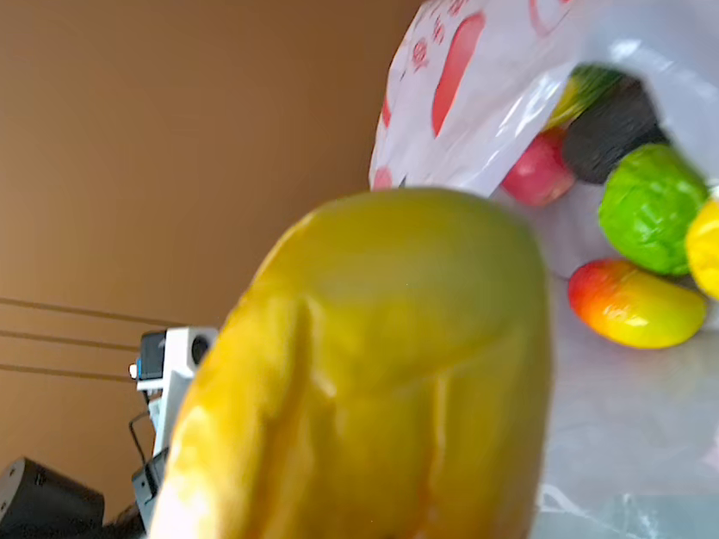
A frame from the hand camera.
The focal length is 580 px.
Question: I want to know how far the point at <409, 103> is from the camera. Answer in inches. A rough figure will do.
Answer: Its depth is about 13 in.

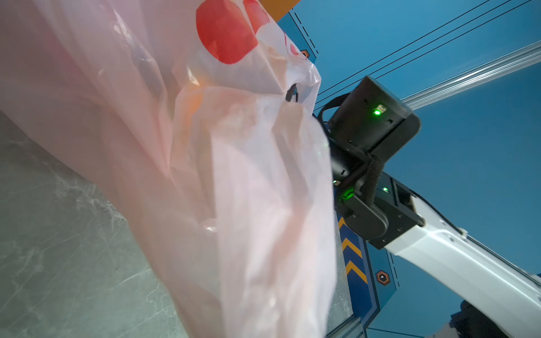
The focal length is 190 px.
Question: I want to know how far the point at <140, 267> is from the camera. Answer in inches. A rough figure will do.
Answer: Its depth is about 9 in.

